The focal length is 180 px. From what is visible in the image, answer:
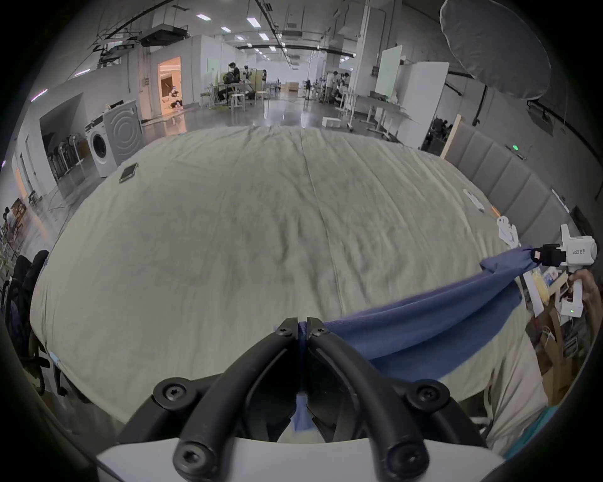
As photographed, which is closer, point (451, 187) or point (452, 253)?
point (452, 253)

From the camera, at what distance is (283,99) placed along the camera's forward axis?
188.88 inches

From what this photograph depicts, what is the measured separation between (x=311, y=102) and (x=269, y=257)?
666.0 cm

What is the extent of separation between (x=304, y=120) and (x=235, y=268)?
12.234 ft

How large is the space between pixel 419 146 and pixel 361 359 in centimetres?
320.5

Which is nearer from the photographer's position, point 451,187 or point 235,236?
point 235,236

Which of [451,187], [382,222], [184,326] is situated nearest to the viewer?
[184,326]

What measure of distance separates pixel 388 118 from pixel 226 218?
435.5 centimetres

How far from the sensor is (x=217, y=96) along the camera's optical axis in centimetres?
402.9

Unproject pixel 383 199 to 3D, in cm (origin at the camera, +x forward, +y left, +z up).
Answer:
(42.8, -21.3, 11.1)

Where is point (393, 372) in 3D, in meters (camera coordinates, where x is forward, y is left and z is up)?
(0.162, -0.113, -0.161)

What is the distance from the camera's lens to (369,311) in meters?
0.231

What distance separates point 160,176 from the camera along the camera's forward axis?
0.421 m

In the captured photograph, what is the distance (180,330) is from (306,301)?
17.8cm

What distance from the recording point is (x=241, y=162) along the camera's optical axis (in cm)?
48.4

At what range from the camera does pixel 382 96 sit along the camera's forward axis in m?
2.484

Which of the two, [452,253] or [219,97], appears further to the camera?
[219,97]

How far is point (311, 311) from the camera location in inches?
8.85

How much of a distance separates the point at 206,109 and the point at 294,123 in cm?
352.1

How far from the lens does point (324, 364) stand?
69mm

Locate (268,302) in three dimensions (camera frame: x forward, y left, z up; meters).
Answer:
(0.227, 0.044, -0.081)

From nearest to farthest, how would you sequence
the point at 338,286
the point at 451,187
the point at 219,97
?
the point at 338,286, the point at 451,187, the point at 219,97

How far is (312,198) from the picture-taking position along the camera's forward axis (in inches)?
15.24
